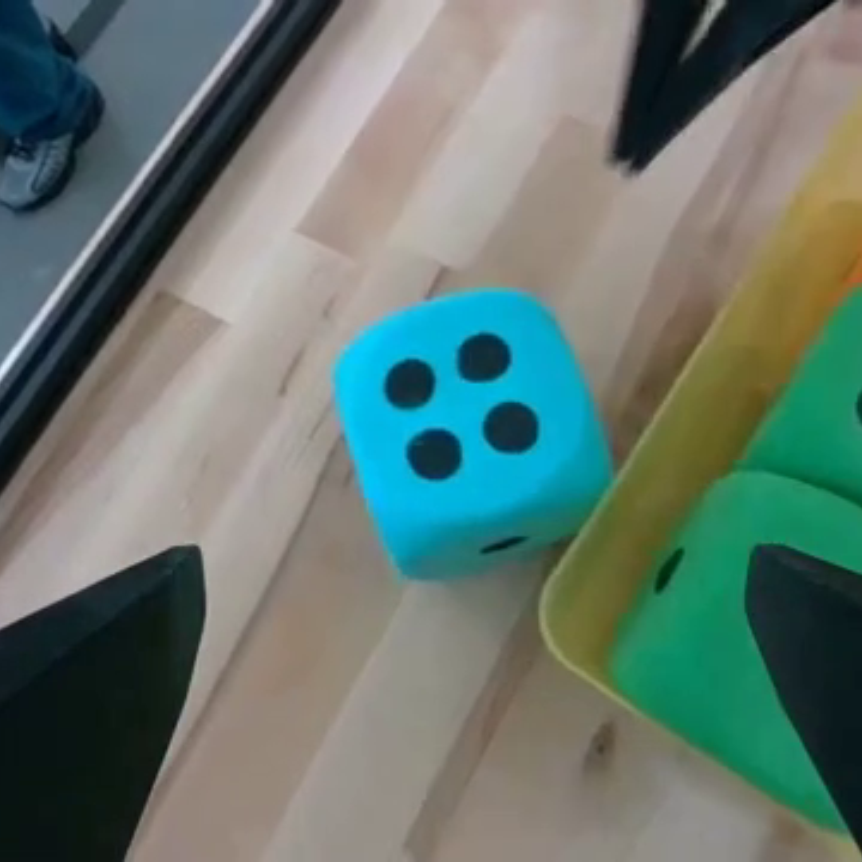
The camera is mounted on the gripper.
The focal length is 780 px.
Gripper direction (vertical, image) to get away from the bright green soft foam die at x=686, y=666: up.
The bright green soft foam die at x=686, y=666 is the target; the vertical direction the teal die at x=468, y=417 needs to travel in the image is down.
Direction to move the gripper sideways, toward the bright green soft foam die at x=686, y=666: right.
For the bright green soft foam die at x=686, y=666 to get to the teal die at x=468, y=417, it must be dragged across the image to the left.
